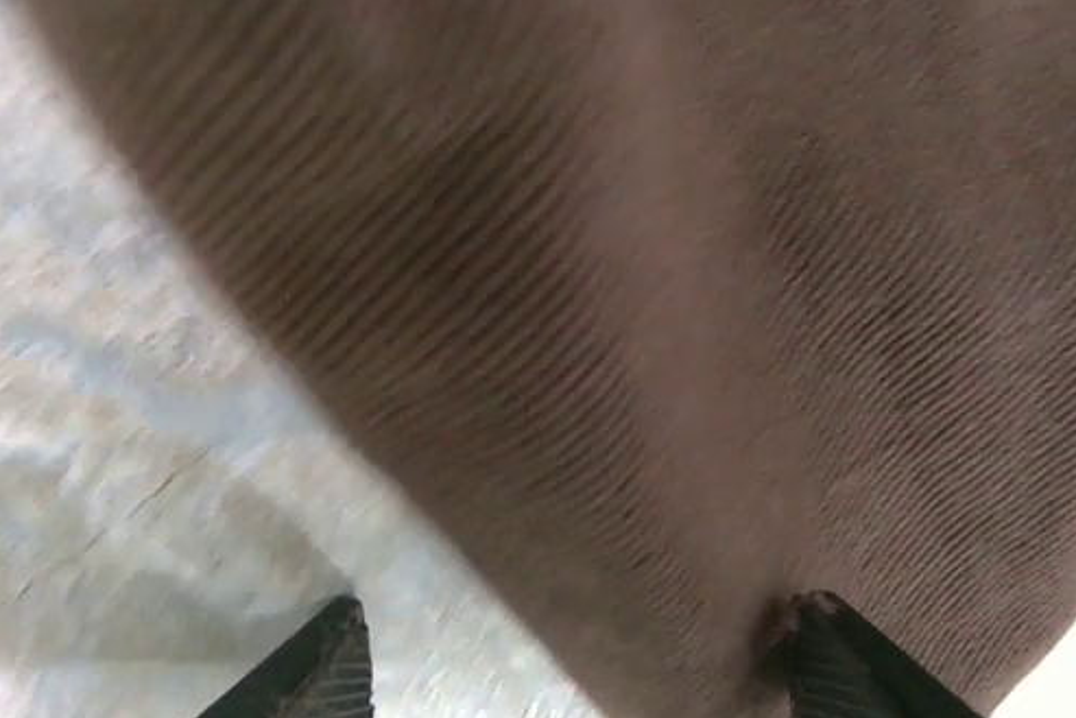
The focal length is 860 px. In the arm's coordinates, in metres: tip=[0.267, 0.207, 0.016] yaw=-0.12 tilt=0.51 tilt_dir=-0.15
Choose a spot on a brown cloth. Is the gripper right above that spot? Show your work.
Brown cloth: pixel (734, 193)
Where the gripper would land: (556, 606)
Error right in the picture ≈ 0.023 m
Error up in the picture ≈ 0.046 m
Picture right, in the arm's axes = (cos(yaw), sin(yaw)) = (cos(-0.12), sin(-0.12)) = (0.993, -0.120)
Picture up, in the arm's axes = (-sin(yaw), cos(yaw)) = (0.120, 0.993)
Move = error right × picture right + error up × picture up = 0.023 × (0.993, -0.120) + 0.046 × (0.120, 0.993) = (0.028, 0.043) m
New position = tip + move = (0.267, 0.207) + (0.028, 0.043) = (0.295, 0.250) m
Length of the move = √(0.028² + 0.043²) = 0.051 m
Lined up (within 0.02 m)? 0.051 ≥ 0.02, so no
